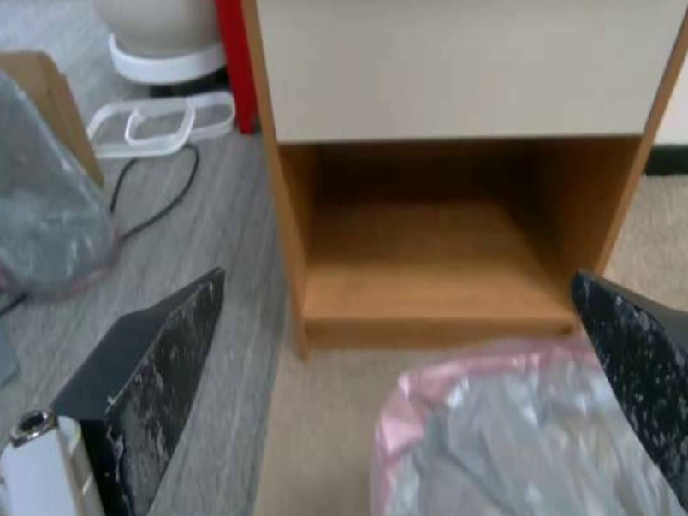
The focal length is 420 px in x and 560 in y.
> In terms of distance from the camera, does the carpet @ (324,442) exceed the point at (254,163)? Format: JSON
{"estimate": false}
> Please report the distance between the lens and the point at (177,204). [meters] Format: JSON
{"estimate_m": 0.84}
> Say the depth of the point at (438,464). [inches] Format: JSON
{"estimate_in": 9}
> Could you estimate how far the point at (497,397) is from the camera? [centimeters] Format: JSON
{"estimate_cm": 23}
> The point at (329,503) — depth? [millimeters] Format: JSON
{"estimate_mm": 495}
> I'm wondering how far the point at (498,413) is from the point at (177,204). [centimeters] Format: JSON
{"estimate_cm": 75}
